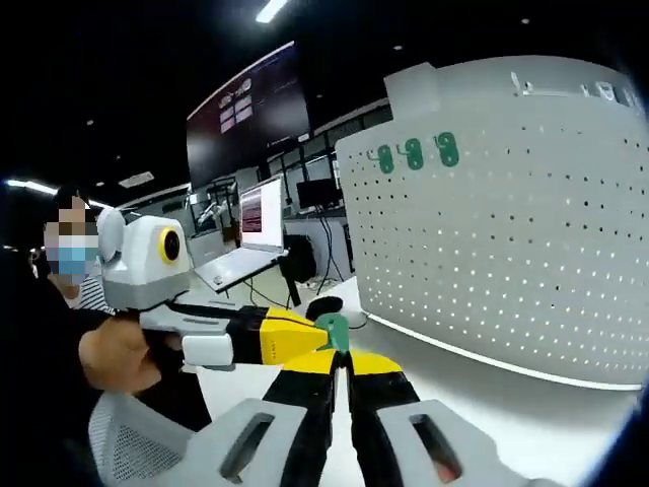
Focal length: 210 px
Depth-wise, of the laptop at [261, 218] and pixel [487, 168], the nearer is pixel [487, 168].
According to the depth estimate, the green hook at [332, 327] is 5.8 inches from the camera.
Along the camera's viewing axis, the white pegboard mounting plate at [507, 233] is 7.7 inches out.
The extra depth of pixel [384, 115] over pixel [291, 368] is 121.1 inches.
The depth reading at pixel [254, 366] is 13.6 inches.
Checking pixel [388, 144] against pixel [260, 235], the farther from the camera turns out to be pixel [260, 235].
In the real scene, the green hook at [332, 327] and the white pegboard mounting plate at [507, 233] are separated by 8.8 inches, point to point.
